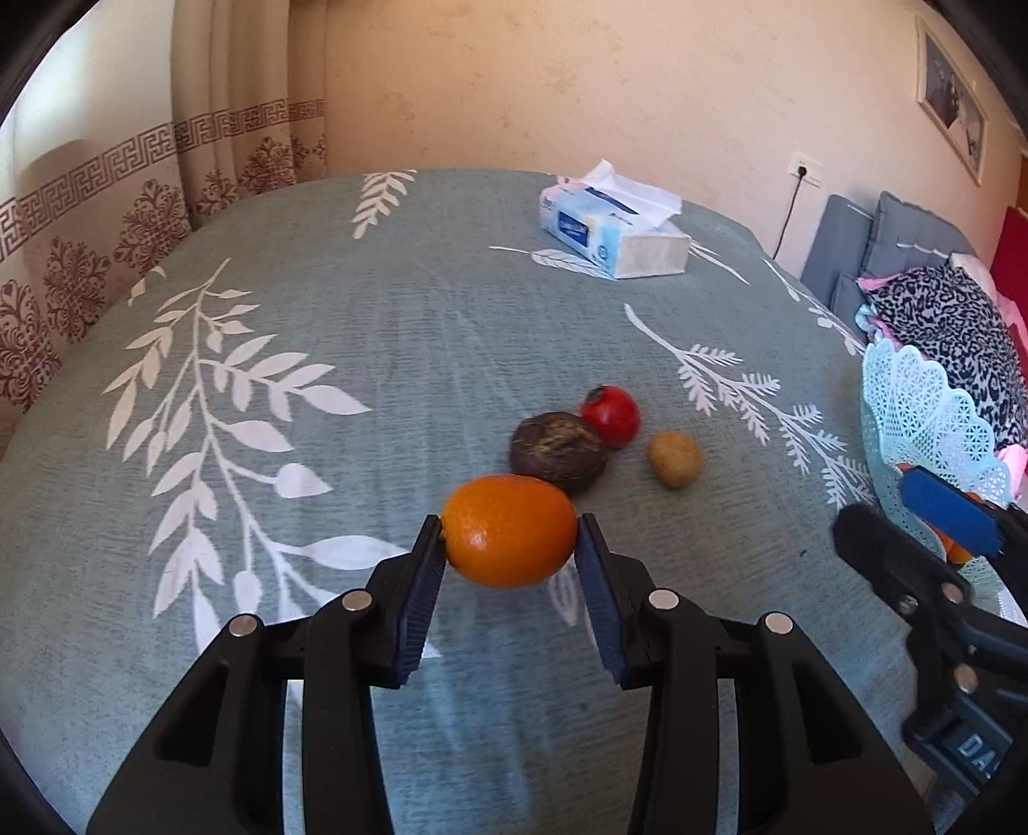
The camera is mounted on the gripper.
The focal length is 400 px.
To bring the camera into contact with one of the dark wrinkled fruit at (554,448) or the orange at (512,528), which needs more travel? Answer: the dark wrinkled fruit
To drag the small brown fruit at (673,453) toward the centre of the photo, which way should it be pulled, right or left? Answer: left
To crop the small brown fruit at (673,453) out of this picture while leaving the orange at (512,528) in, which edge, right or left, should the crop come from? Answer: right
